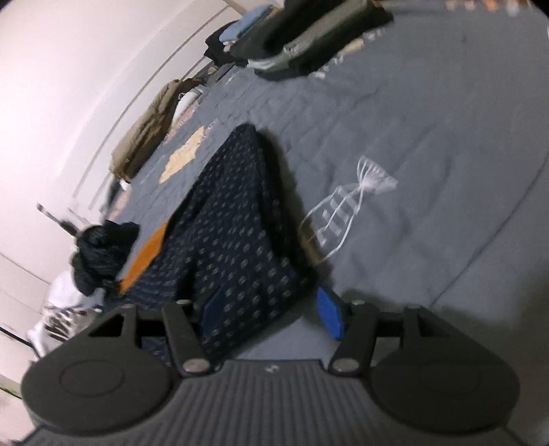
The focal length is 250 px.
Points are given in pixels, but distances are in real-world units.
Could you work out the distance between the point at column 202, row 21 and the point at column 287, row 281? 1725 millimeters
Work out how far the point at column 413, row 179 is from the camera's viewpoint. 174 millimeters
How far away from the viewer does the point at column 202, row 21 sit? 1163 millimeters
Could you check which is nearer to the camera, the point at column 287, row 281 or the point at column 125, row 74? The point at column 287, row 281
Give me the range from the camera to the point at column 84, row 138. 1316 millimeters
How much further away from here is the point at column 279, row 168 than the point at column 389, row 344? 188 millimeters
